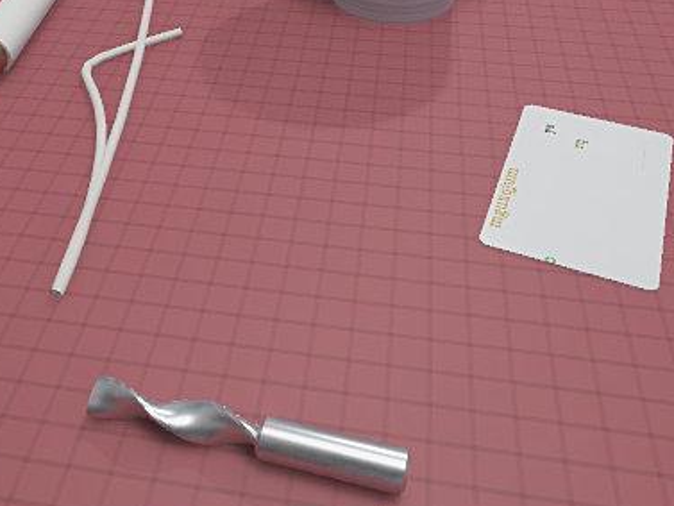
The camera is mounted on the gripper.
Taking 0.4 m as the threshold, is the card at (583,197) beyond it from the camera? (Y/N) N
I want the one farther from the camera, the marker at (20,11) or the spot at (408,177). I think the marker at (20,11).
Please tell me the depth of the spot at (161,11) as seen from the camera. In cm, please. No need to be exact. Depth: 33 cm.
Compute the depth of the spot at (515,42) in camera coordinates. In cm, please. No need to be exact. About 33 cm from the camera.
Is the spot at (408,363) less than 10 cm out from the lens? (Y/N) N
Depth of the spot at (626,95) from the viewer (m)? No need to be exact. 0.30 m, roughly.
